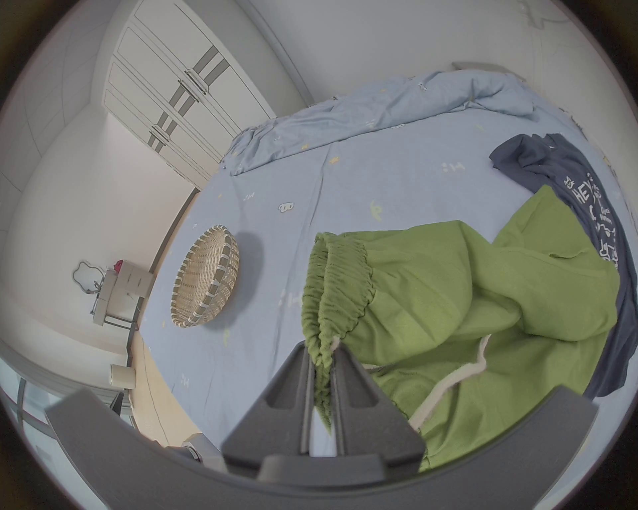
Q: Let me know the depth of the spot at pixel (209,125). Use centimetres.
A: ~101.2 centimetres
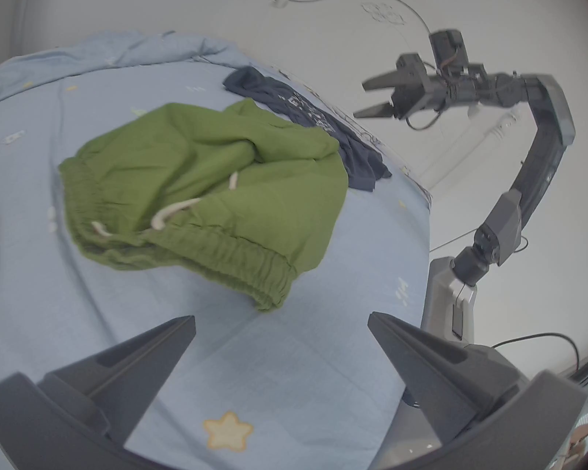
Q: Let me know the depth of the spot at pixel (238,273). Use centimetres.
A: ~11.5 centimetres
